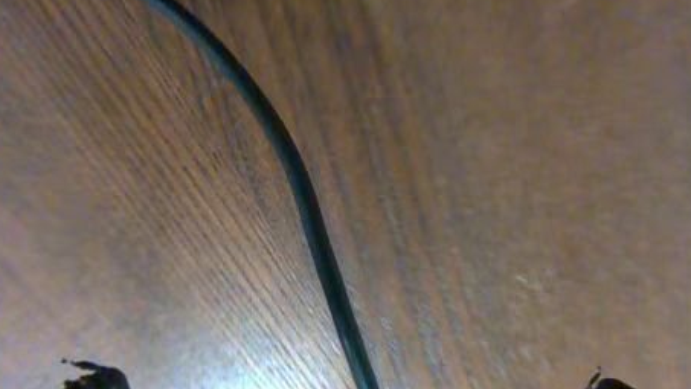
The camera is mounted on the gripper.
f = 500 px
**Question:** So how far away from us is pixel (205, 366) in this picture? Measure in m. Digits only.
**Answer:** 0.138

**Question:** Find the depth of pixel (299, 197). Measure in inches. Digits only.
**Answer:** 4.9

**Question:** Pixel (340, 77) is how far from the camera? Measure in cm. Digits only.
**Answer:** 11.8

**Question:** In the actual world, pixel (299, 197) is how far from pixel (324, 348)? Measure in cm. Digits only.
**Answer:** 4.8

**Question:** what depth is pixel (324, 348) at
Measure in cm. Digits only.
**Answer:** 14.2

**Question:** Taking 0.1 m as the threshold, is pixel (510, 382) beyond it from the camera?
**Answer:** Yes

